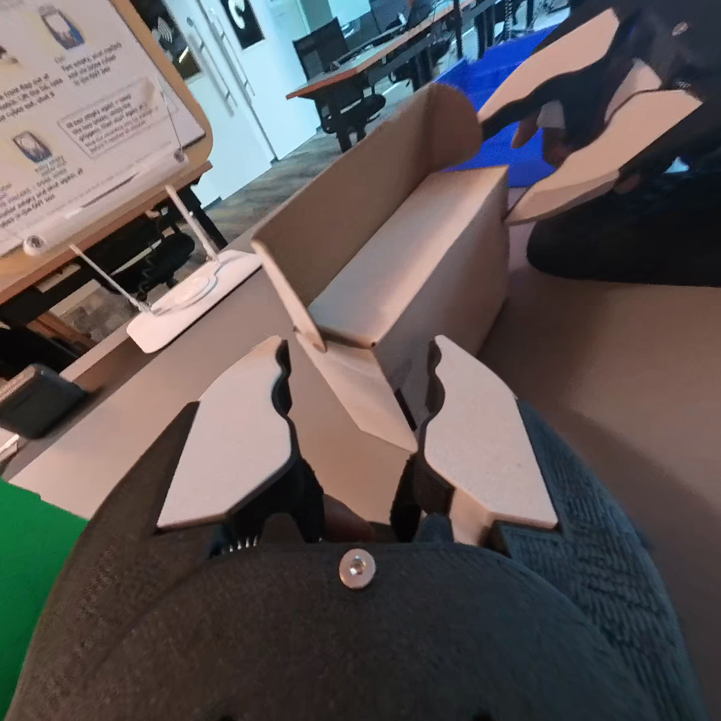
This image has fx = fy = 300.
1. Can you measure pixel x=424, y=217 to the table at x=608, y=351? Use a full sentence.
Measured in 3D, the distance from pixel x=424, y=217 to the table at x=608, y=351 is 5.8 inches.
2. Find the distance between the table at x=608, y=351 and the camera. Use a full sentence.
From the look of it, the table at x=608, y=351 is 7.7 inches from the camera.
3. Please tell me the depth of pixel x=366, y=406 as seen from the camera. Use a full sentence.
Relative to the camera, pixel x=366, y=406 sits at a depth of 7.1 inches.
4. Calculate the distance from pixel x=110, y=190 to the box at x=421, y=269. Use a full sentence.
Going straight from pixel x=110, y=190 to the box at x=421, y=269 covers 17.1 inches.
